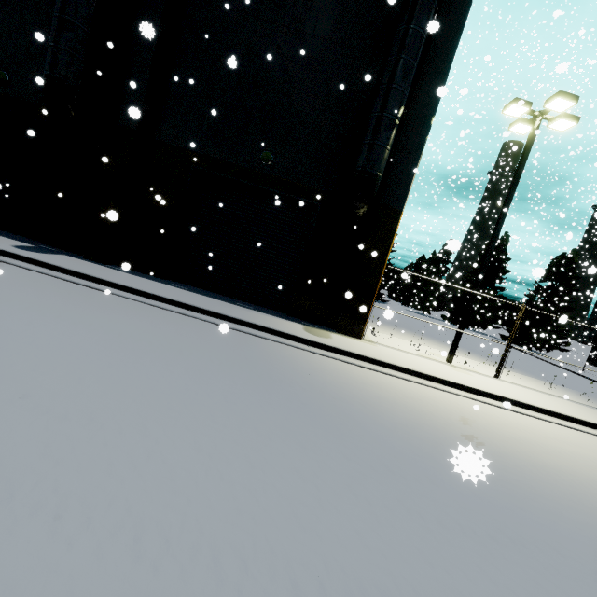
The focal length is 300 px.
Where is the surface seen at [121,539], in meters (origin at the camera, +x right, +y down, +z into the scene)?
(-1.37, 1.86, 2.31)

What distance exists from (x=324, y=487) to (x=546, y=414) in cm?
945

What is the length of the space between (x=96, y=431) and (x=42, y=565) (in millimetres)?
1447

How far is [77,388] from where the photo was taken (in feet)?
13.0

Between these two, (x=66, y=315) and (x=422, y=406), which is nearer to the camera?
(x=66, y=315)

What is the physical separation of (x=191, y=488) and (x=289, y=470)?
1171 millimetres

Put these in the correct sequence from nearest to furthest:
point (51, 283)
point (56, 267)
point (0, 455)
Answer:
point (0, 455)
point (51, 283)
point (56, 267)

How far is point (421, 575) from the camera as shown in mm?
2746

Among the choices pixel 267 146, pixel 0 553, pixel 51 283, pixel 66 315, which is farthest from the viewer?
pixel 267 146

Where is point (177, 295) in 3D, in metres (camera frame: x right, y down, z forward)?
(-3.96, -0.11, 9.79)

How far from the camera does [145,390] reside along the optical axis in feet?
14.3

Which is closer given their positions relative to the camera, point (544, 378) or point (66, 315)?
point (66, 315)

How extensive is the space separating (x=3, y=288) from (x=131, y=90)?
811 centimetres

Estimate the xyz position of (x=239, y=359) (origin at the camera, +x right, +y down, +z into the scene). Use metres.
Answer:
(-1.31, 1.35, 6.60)

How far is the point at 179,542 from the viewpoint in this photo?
2.41m

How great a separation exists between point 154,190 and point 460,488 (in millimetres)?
12567

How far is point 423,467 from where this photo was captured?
4508 mm

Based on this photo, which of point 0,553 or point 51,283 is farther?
point 51,283

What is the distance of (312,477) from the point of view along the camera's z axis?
3.59 metres

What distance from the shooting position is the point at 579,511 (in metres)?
4.58

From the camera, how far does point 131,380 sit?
178 inches

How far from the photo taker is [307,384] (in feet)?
20.7

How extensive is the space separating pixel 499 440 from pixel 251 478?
5.85 metres
